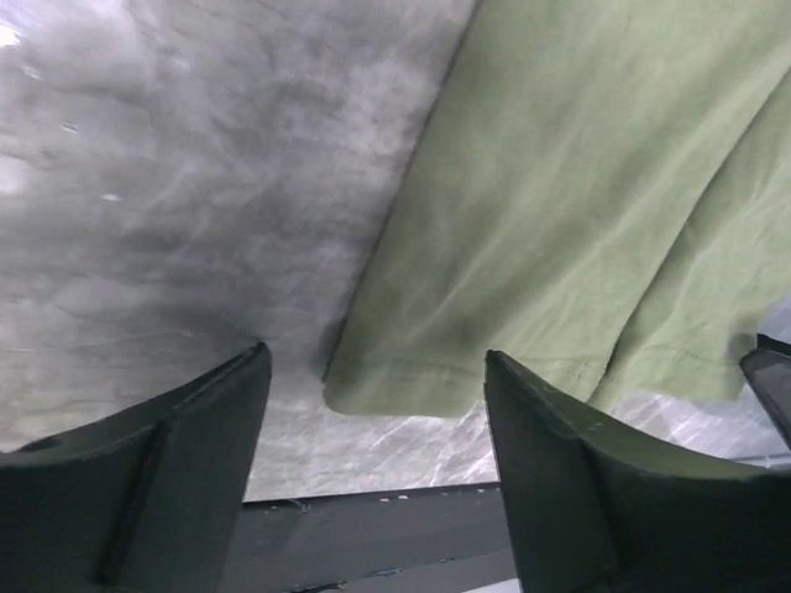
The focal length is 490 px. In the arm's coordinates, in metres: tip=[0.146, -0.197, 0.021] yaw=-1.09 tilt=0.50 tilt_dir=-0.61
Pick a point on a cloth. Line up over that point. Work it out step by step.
Cloth: at (588, 225)
Spot straight below the gripper: (357, 330)
Offset right in the picture ≈ 0.089 m
Offset up in the picture ≈ 0.020 m
Picture right, in the arm's axes = (cos(yaw), sin(yaw)) = (cos(-1.09), sin(-1.09)) = (0.462, -0.887)
Picture up, in the arm's axes = (-sin(yaw), cos(yaw)) = (0.887, 0.462)
Move = offset right × picture right + offset up × picture up = 0.089 × (0.462, -0.887) + 0.020 × (0.887, 0.462) = (0.059, -0.070) m
Goal = tip + move = (0.146, -0.197) + (0.059, -0.070) = (0.205, -0.267) m
Length of the move = √(0.059² + (-0.070)²) = 0.092 m
Lined up before moving (within 0.02 m)? 0.092 ≥ 0.02, so no
